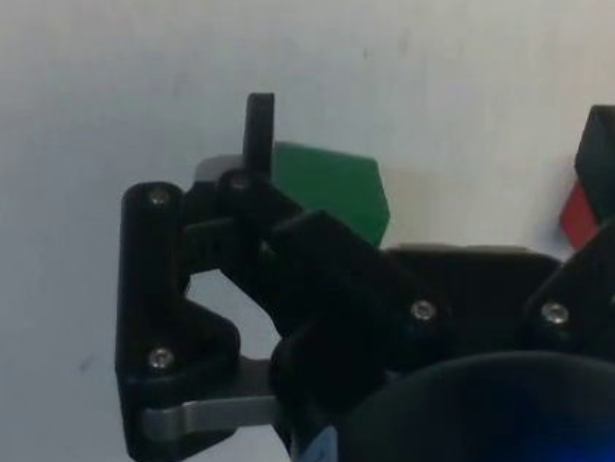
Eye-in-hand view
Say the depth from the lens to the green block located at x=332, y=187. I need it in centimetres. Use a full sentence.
The z-distance from the camera to the green block located at x=332, y=187 is 38.8 centimetres.
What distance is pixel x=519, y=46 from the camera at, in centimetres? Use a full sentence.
The camera sees pixel x=519, y=46 at a depth of 38.7 centimetres.
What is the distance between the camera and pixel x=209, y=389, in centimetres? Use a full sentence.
Pixel x=209, y=389 appears at a camera distance of 14.9 centimetres.
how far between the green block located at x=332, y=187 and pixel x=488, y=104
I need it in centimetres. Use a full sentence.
The straight-line distance between the green block located at x=332, y=187 and pixel x=488, y=104 is 8.2 centimetres.
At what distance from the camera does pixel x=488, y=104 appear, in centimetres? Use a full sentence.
The distance between the camera and pixel x=488, y=104 comes out to 40.2 centimetres.
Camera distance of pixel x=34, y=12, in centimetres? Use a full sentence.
The camera is separated from pixel x=34, y=12 by 36.6 centimetres.
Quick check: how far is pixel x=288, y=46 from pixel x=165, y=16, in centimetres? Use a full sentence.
The 3D distance between pixel x=288, y=46 and pixel x=165, y=16 comes to 5.2 centimetres.
